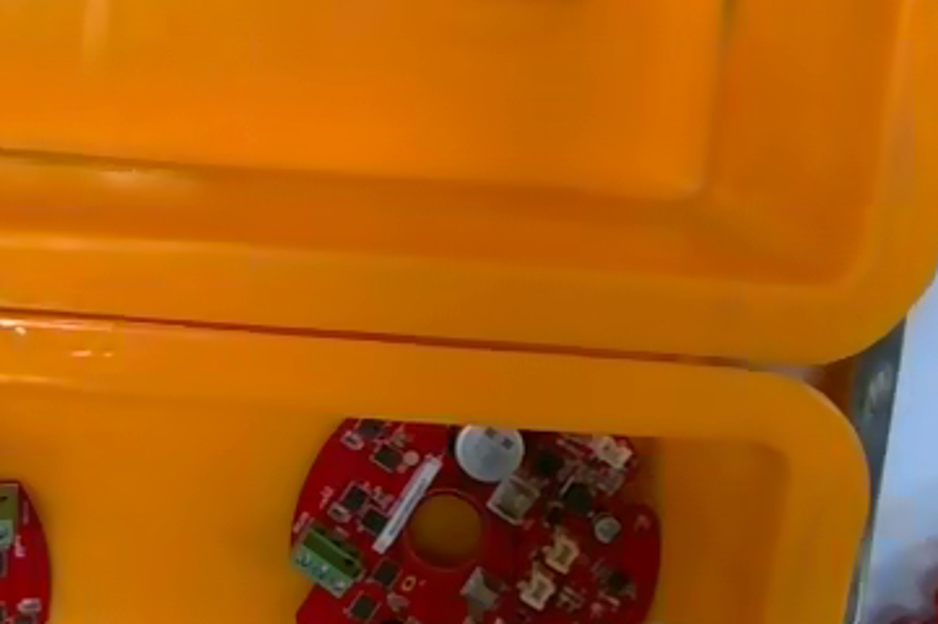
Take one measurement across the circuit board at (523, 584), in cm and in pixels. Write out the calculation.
Physical span ≈ 8.9 cm
Endpoints: (299, 568), (654, 594)
Span in the image = √((654 - 299)² + (594 - 568)²) = 356 px
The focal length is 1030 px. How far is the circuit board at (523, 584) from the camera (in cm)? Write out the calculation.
Distance from the camera = focal length × physical span / span in the image = 1030 × 8.9 / 356 = 25.8 cm
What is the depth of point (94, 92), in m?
0.242
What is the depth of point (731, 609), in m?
0.216
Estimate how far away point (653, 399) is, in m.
0.193
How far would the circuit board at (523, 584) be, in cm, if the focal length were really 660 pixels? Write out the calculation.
Distance from the camera = focal length × physical span / span in the image = 660 × 8.9 / 356 = 16.5 cm
